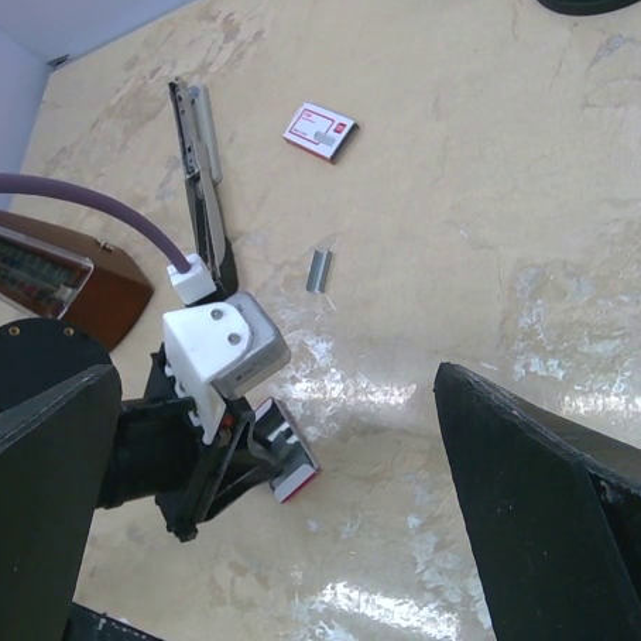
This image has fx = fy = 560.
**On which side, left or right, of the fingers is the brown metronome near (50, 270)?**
left

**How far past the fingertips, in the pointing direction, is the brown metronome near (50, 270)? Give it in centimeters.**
27.6 centimeters

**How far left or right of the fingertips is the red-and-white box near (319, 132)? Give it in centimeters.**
right by 3.7 centimeters

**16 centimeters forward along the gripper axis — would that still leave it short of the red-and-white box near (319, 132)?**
yes

